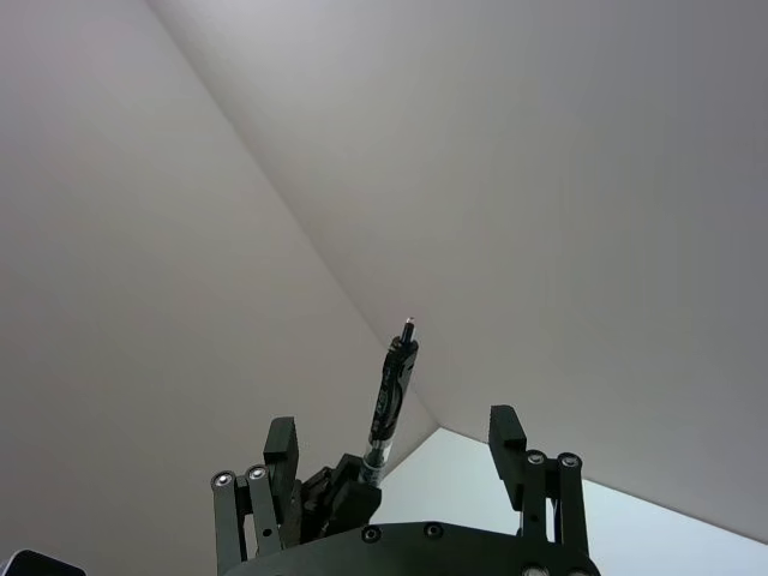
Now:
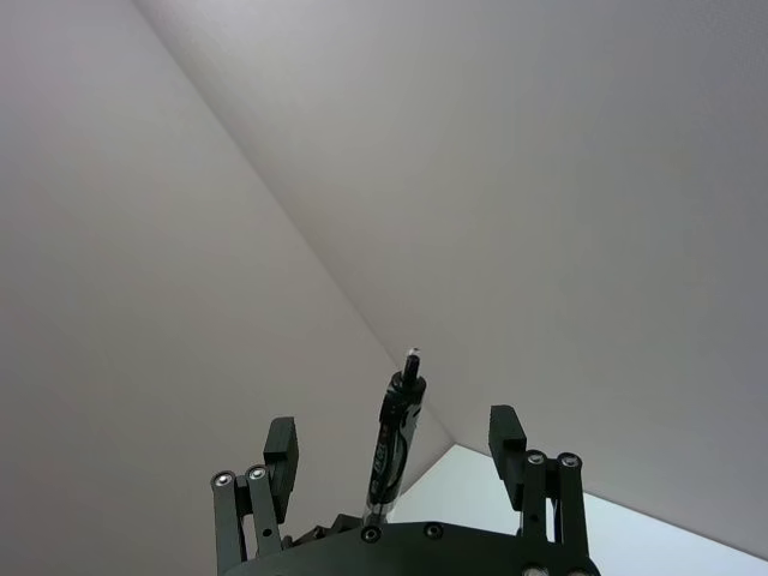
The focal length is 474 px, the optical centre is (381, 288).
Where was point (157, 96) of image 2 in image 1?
[168, 89]
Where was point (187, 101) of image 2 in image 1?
[197, 94]
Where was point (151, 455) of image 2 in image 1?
[156, 429]
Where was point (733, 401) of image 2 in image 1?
[680, 383]
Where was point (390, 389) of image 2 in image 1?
[391, 348]
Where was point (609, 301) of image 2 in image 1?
[579, 295]
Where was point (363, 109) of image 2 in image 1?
[367, 115]
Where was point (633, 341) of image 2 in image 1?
[599, 330]
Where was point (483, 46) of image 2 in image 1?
[477, 70]
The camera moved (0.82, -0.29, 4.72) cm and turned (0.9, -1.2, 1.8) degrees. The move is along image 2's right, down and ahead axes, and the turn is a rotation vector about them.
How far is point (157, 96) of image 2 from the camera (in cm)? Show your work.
In image 1: (168, 89)
Lens distortion: small
Corrected for the turn = (168, 89) rotated by (-0.9, 1.2, -1.8) degrees = (175, 106)
Disparity in x = 175 - 157 = 18 px
Pixels from centre = 175 - 381 = -206 px
Depth = (focal length * move right - pixels from centre * move ahead) / disparity = (474 * 0.82 - (-206) * 4.72) / 18 = (388.68 - (-972.32)) / 18 = 1361 / 18 = 75.6 cm
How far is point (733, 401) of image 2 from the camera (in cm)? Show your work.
In image 1: (680, 383)
Lens distortion: small
Corrected for the turn = (680, 383) rotated by (-0.9, 1.2, -1.8) degrees = (698, 382)
Disparity in x = 698 - 733 = -35 px
Pixels from centre = 698 - 381 = 317 px
Depth = (focal length * move right - pixels from centre * move ahead) / disparity = (474 * 0.82 - 317 * 4.72) / (-35) = (388.68 - 1496.24) / (-35) = -1107.56 / (-35) = 31.6 cm
